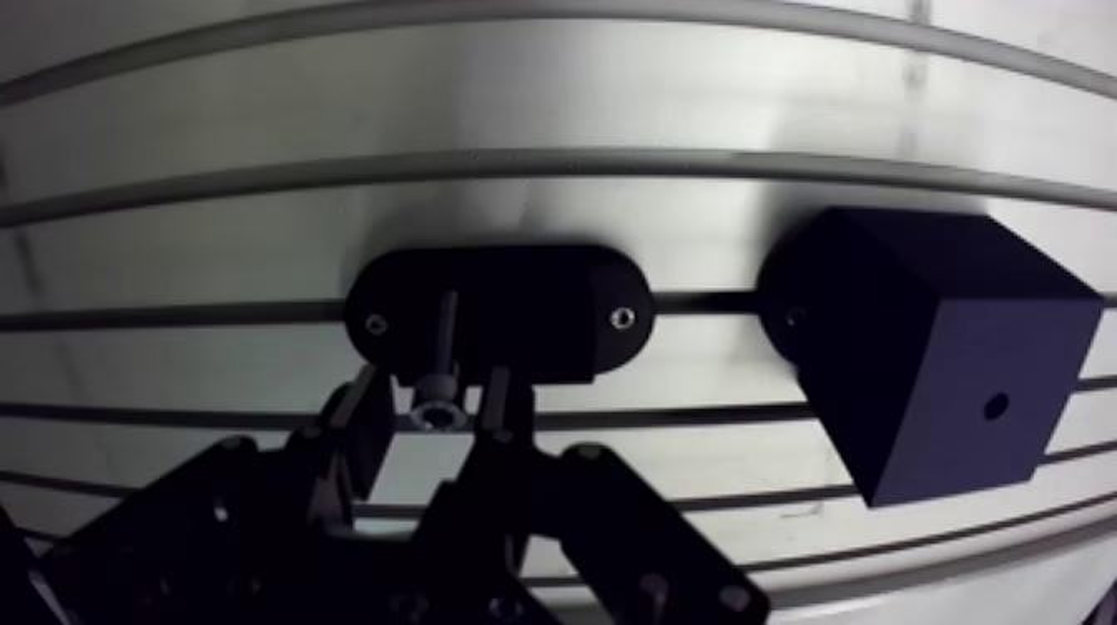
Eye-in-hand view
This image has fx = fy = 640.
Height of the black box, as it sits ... 0.07 m
